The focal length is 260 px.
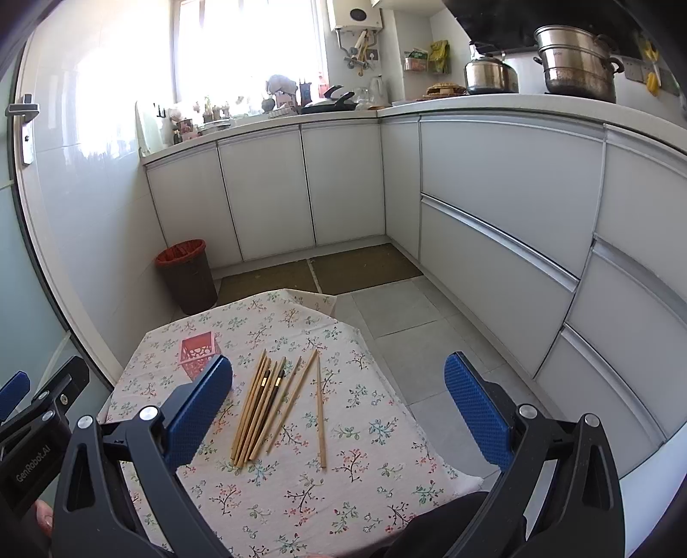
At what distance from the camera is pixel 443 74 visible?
1.145m

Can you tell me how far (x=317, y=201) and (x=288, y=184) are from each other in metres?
0.173

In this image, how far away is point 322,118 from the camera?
106.4 centimetres

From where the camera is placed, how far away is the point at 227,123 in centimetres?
131.2

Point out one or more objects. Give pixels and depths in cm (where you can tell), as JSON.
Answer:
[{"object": "chopsticks", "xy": [269, 408], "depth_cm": 41.7}, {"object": "holder", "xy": [196, 351]}]

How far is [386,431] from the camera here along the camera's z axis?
36.4 cm

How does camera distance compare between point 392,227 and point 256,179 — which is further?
point 392,227

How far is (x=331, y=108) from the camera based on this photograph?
1138mm

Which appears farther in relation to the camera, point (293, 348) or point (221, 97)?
point (221, 97)

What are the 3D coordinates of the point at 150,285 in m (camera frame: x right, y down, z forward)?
(-0.829, 0.008, 0.949)

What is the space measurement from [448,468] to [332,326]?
0.390 meters

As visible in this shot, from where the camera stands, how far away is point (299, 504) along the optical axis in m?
0.271

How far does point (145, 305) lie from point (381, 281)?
1.054 metres

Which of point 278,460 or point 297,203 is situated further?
point 297,203

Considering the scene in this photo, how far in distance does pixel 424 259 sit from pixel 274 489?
101.9cm

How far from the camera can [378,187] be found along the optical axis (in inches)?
51.83

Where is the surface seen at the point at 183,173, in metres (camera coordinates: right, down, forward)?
(-0.740, -0.529, 1.029)

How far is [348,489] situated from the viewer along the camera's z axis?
287mm
